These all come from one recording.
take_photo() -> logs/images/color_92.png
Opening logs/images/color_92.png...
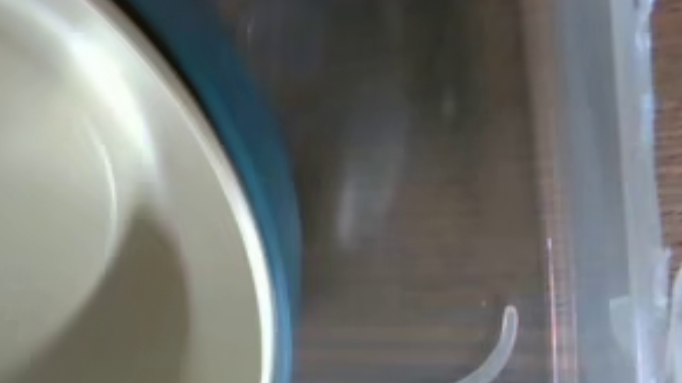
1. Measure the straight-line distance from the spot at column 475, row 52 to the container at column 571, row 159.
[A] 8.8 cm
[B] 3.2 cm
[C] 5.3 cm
[B]
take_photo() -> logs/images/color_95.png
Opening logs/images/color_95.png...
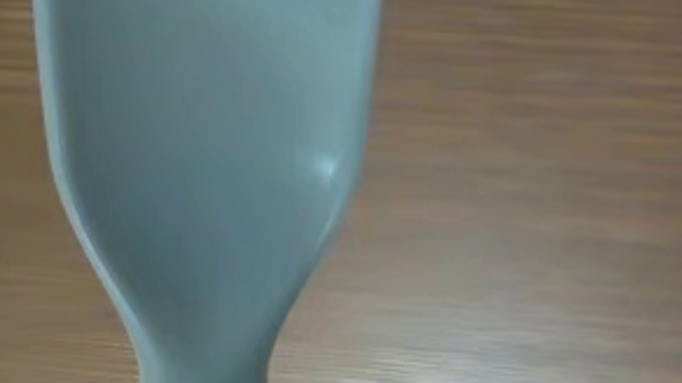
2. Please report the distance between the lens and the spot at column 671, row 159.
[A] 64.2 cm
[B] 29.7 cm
[B]
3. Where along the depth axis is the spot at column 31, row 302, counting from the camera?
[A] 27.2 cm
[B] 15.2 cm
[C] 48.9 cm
[A]
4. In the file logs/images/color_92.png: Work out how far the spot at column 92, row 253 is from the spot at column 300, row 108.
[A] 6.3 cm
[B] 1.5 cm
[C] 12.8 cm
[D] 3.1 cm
[A]
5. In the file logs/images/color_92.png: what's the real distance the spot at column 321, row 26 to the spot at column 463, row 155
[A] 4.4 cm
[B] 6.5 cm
[A]
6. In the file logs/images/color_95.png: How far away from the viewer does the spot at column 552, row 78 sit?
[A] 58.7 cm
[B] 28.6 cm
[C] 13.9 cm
[B]
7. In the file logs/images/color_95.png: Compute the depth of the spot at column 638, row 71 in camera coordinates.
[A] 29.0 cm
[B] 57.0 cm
[A]
